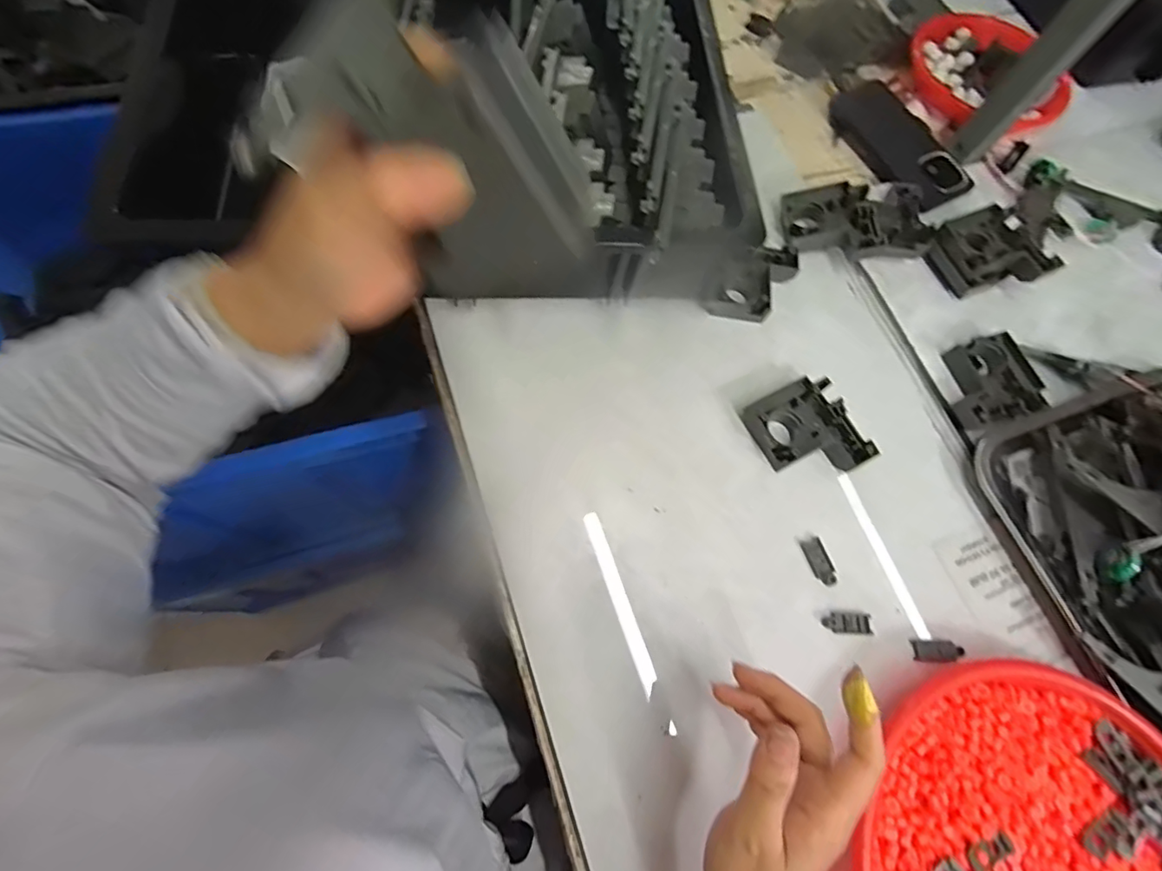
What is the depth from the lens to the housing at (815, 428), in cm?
41.1
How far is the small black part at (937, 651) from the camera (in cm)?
36.8
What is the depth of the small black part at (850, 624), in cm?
37.2
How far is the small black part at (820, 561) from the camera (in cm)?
38.6
